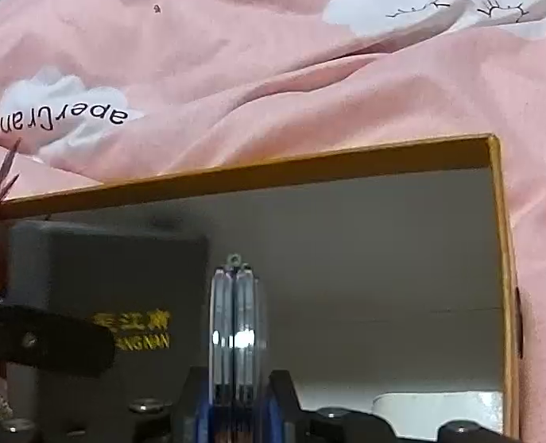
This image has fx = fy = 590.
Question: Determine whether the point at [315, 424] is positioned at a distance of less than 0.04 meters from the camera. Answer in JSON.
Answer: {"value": false}

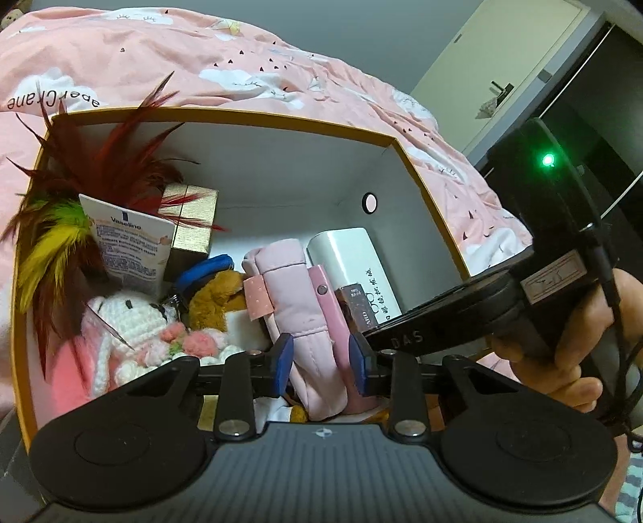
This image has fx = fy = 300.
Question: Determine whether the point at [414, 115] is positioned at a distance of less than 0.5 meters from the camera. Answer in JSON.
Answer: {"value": false}

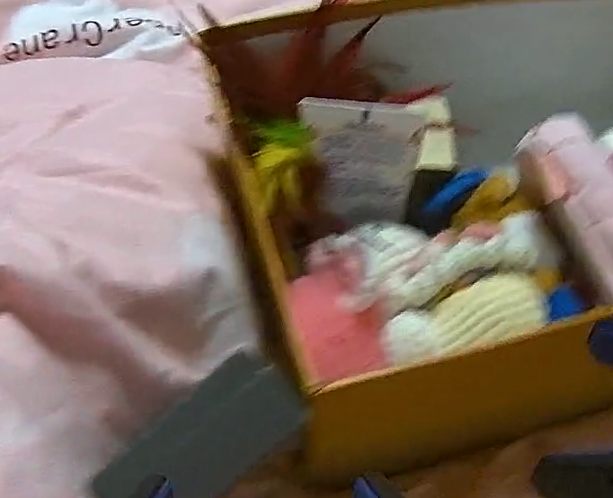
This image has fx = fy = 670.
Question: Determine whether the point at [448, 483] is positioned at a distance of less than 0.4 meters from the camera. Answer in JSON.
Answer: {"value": true}

